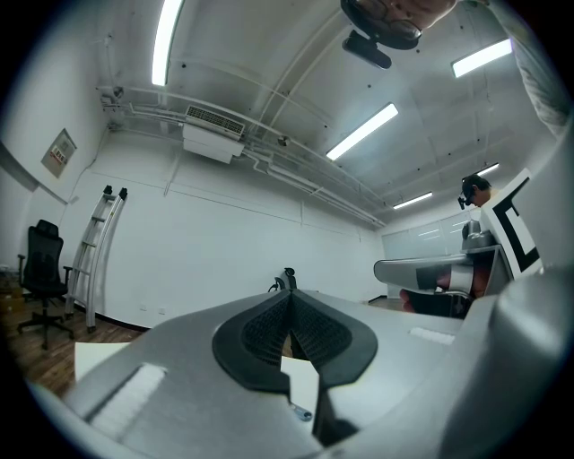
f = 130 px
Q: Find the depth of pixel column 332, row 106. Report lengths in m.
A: 8.1
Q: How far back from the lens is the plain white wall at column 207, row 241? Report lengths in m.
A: 8.4
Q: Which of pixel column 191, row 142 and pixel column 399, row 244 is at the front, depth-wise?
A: pixel column 191, row 142
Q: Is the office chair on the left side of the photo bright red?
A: No, the office chair is black.
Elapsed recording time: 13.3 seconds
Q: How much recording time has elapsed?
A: 13.3 seconds
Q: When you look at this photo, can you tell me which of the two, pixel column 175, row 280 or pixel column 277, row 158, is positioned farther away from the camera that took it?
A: pixel column 277, row 158
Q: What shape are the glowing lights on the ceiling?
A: Long, thin rectangles
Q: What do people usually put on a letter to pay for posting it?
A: A postage stamp
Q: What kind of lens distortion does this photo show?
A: Wide-angle fisheye distortion
